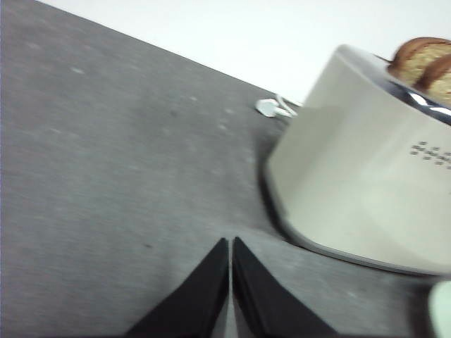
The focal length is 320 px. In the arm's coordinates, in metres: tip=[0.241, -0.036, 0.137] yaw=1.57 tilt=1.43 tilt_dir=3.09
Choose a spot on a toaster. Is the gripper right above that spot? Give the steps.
Toaster: pixel (357, 170)
Where the gripper would land: below the picture
Gap right in the picture ≈ 0.117 m
Gap up in the picture ≈ 0.145 m
Picture right, in the arm's axes = (cos(yaw), sin(yaw)) = (cos(1.57), sin(1.57)) = (0.001, 1.000)
Picture up, in the arm's axes = (-sin(yaw), cos(yaw)) = (-1.000, 0.001)
Move = gap right * picture right + gap up * picture up = 0.117 * (0.001, 1.000) + 0.145 * (-1.000, 0.001) = (-0.145, 0.117) m
New position = tip + move = (0.241, -0.036) + (-0.145, 0.117) = (0.096, 0.081) m
Distance to move = sqrt((-0.145)^2 + 0.117^2) = 0.186 m
Lined up (within 0.02 m)? 0.186 >= 0.02, so no
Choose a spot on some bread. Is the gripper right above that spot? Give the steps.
Bread: pixel (418, 52)
Where the gripper would land: below the picture
Gap right in the picture ≈ 0.158 m
Gap up in the picture ≈ 0.240 m
Picture right, in the arm's axes = (cos(yaw), sin(yaw)) = (cos(1.57), sin(1.57)) = (0.001, 1.000)
Picture up, in the arm's axes = (-sin(yaw), cos(yaw)) = (-1.000, 0.001)
Move = gap right * picture right + gap up * picture up = 0.158 * (0.001, 1.000) + 0.240 * (-1.000, 0.001) = (-0.240, 0.158) m
New position = tip + move = (0.241, -0.036) + (-0.240, 0.158) = (0.001, 0.122) m
Distance to move = sqrt((-0.240)^2 + 0.158^2) = 0.287 m
Lined up (within 0.02 m)? 0.287 >= 0.02, so no
